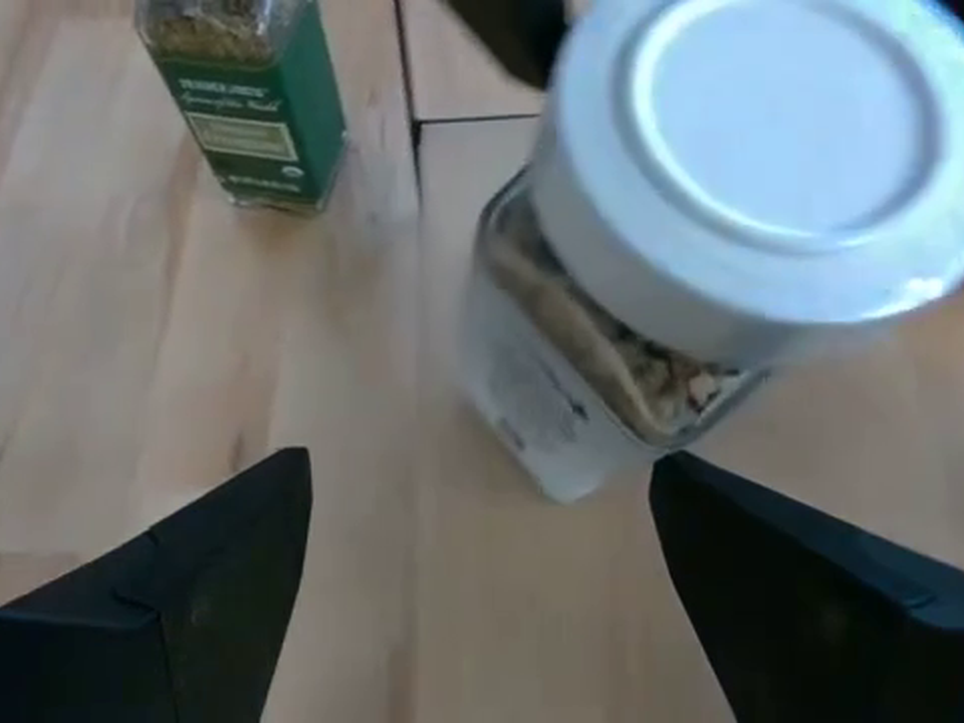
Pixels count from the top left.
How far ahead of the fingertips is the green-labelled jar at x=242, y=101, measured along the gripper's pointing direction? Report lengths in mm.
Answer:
122 mm.
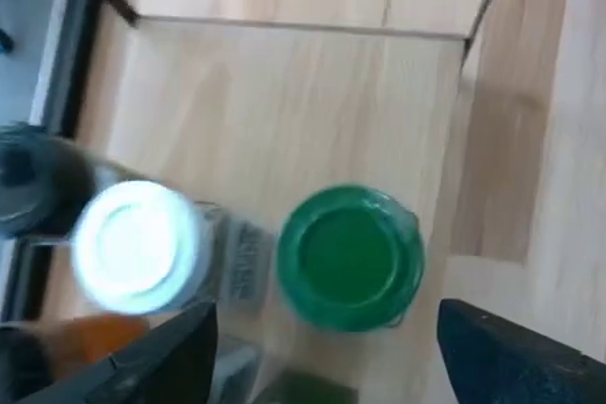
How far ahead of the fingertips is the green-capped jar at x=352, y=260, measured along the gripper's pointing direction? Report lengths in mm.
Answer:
24 mm.
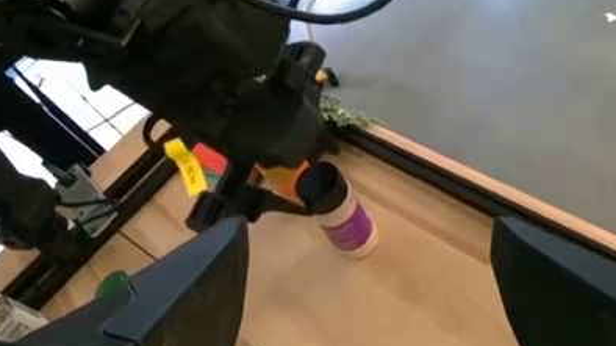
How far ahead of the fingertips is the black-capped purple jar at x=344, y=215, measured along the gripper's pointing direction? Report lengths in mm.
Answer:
345 mm.
